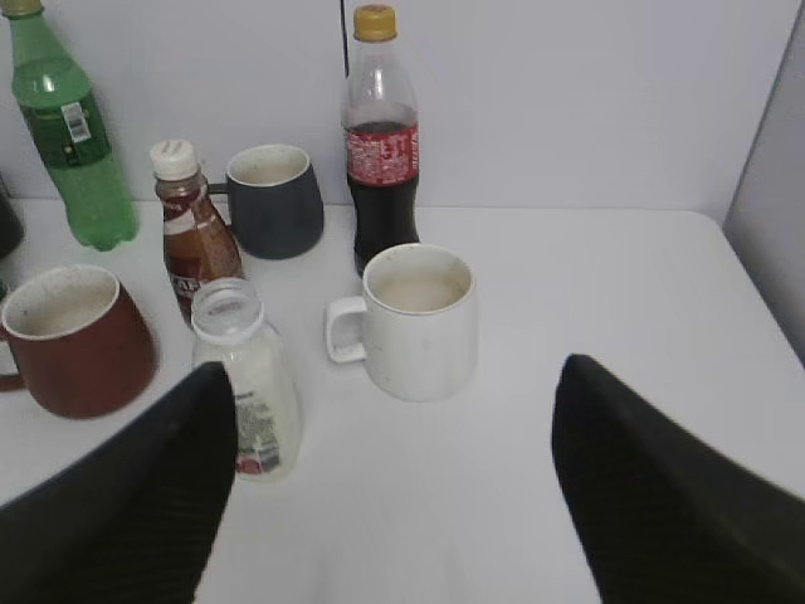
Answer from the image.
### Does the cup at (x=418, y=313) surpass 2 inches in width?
Yep.

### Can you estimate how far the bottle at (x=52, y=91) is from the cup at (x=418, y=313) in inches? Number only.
14.6

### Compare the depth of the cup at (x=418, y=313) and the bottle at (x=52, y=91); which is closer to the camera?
cup

